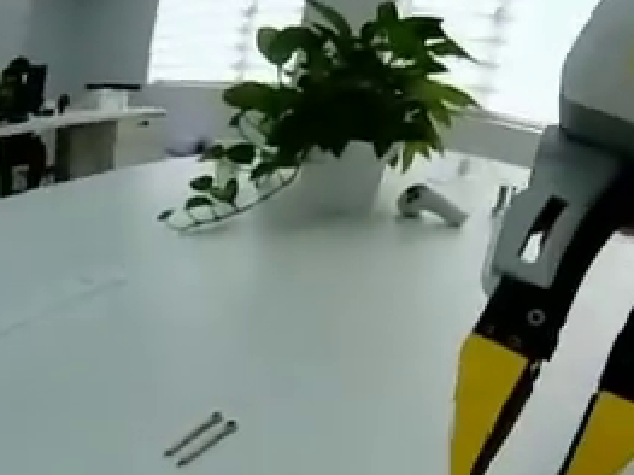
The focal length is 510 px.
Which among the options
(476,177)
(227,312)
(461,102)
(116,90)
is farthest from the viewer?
(116,90)

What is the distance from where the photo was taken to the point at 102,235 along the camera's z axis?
0.71 metres

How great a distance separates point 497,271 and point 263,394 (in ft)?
0.84

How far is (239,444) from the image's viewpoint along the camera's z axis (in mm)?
312

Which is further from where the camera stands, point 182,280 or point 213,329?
point 182,280

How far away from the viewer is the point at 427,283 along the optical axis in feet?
1.95

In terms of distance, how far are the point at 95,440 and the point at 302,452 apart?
14.6cm

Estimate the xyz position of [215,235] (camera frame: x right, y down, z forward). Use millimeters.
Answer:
(-145, -7, 723)

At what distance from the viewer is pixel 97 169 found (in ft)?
10.27

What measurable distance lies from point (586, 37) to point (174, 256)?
573 millimetres

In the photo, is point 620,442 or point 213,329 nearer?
point 620,442

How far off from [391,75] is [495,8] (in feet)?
6.08

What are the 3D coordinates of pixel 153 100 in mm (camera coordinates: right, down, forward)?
(-1350, -1100, 3842)

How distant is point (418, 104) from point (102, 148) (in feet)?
9.13

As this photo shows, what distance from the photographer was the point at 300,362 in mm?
412

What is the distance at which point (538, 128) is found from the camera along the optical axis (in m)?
2.16

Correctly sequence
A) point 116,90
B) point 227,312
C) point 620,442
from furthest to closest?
point 116,90, point 227,312, point 620,442

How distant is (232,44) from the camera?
3353 millimetres

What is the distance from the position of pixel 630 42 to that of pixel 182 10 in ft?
13.47

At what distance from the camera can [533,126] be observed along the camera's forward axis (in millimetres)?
2175

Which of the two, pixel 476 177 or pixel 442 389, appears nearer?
pixel 442 389

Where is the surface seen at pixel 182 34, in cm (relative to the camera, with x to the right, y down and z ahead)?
(-112.6, -155.4, 366.2)

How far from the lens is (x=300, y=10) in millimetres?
2981
